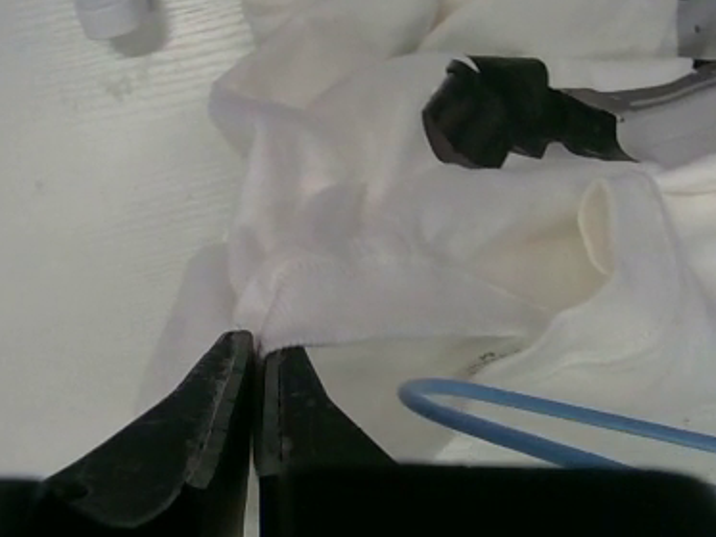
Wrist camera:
**Question:** Depth to the point at [100, 129], please. Roughly is fine.
**Answer:** 35 centimeters

**Question:** hey which is further back, the point at [578, 374] or the point at [192, 41]
**Answer:** The point at [192, 41]

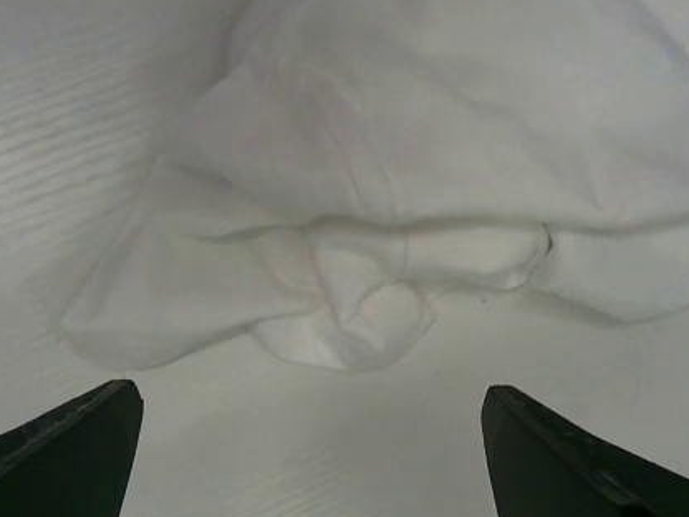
**Question:** Depth to the point at [57, 458], please. Roughly is fine.
**Answer:** 10 centimeters

**Question:** hey which is further back, the point at [573, 463] or the point at [552, 297]
**Answer:** The point at [552, 297]

